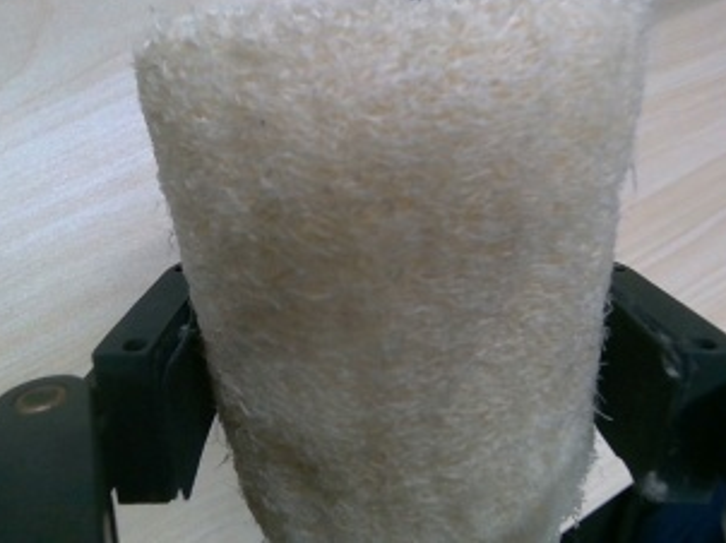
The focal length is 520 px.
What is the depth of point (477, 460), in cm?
6.6
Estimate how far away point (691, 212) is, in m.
0.228
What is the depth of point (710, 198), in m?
0.231
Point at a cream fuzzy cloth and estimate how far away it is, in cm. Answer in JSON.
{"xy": [390, 135], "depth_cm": 5.0}
